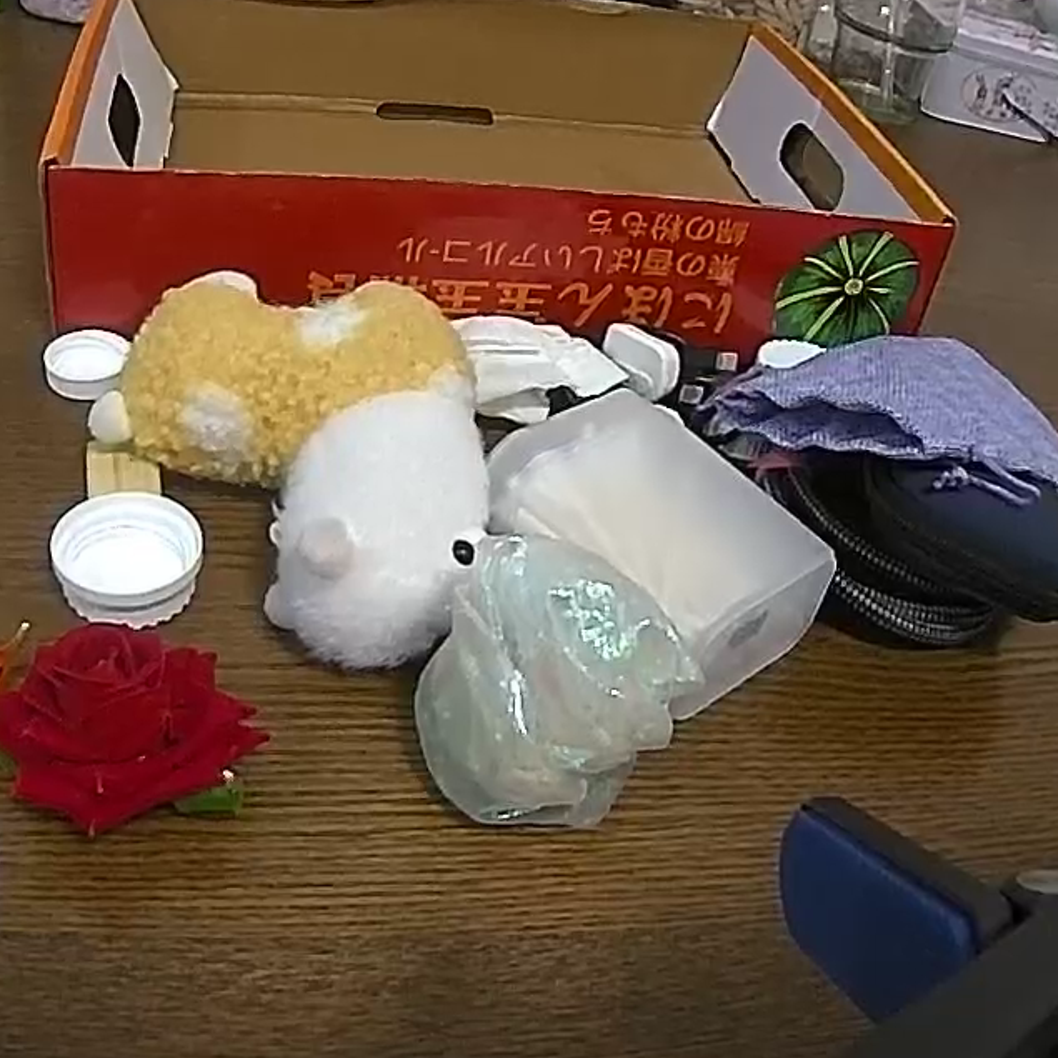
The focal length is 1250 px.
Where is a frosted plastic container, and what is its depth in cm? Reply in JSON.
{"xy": [668, 524], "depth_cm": 33.0}
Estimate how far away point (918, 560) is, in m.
0.326
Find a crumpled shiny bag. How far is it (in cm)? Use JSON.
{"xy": [543, 698], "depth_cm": 26.6}
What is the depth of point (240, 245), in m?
0.406
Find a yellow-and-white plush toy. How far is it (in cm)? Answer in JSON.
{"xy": [335, 424], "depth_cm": 33.4}
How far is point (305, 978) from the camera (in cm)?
25.8
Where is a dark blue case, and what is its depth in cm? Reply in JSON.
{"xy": [968, 540], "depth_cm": 31.6}
